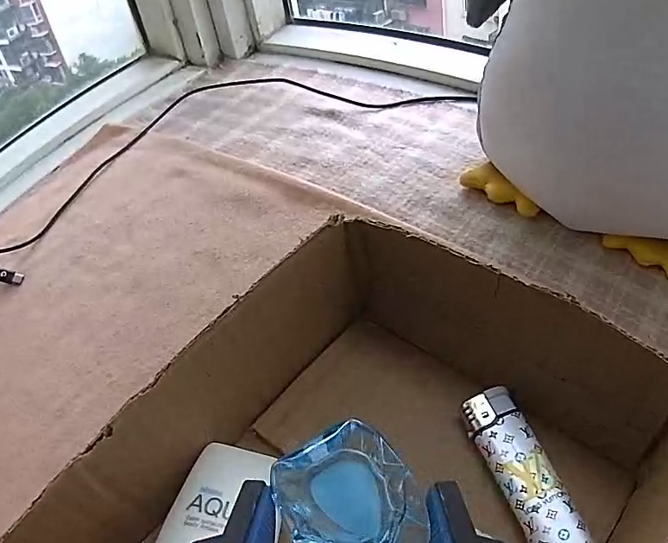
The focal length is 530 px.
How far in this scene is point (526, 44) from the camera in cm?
25.5

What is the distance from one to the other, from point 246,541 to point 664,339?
0.237 m

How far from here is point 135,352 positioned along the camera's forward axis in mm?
273

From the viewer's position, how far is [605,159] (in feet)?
0.818

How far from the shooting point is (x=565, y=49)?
0.236 meters

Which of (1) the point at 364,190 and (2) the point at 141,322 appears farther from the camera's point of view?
(1) the point at 364,190

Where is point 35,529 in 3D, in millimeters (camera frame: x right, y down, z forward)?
(-108, 87, 152)

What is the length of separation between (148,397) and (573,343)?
156mm

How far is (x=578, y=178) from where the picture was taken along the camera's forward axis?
0.266 meters

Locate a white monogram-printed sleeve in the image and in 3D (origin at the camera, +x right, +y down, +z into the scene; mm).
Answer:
[527,486], at (72, 78, 176)

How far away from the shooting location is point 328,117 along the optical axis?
1.378 feet

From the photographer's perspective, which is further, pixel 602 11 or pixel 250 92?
pixel 250 92

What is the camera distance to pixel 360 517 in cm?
10.6

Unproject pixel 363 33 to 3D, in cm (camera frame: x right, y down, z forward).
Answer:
(2.7, -23.7, 48.8)

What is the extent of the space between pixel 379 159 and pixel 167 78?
0.956ft

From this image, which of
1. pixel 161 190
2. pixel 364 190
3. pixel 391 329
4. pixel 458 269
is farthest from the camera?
pixel 161 190

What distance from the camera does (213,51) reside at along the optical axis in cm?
53.5

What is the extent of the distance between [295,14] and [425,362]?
0.444 meters
